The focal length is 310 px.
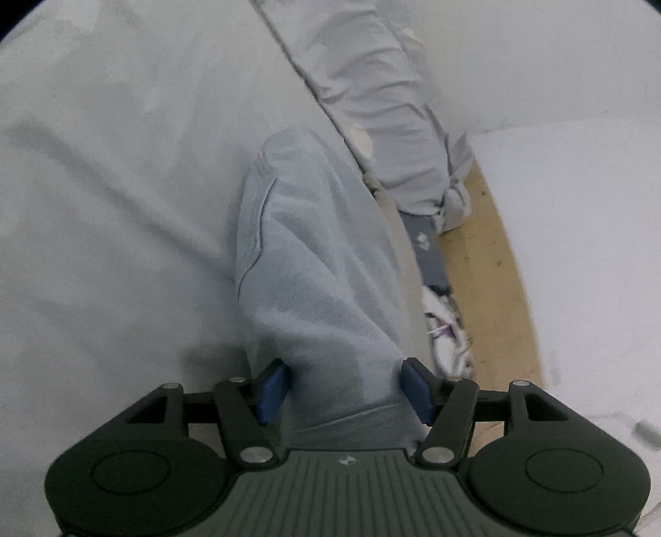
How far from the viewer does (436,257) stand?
2.951 feet

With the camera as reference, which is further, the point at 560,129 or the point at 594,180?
the point at 560,129

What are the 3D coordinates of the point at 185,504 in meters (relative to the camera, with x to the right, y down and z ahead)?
(-0.031, 0.041, 0.042)

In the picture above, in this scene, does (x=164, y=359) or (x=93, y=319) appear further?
(x=164, y=359)

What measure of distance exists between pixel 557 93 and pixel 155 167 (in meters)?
1.76

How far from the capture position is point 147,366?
0.411ft

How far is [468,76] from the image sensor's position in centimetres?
105.4

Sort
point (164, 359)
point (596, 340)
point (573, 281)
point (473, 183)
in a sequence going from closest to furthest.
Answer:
point (164, 359) < point (596, 340) < point (573, 281) < point (473, 183)

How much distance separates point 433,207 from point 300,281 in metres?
0.93

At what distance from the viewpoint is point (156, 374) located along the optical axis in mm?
129

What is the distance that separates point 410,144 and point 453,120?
0.46 metres

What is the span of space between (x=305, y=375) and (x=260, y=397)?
31 millimetres

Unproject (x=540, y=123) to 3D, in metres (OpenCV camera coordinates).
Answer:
(1.045, -0.906, 1.219)

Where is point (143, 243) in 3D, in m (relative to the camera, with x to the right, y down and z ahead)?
(-0.107, -0.025, 0.135)

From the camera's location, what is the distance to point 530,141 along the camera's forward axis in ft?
3.93

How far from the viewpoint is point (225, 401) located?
3.24 inches

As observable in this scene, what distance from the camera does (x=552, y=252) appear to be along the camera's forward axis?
0.99 meters

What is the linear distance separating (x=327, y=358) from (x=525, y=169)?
4.804 ft

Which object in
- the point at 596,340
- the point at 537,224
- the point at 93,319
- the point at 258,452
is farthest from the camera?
the point at 537,224

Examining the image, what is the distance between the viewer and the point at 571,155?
1.07 metres

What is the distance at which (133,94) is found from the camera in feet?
0.41

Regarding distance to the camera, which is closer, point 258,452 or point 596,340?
point 258,452

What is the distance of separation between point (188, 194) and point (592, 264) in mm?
1272
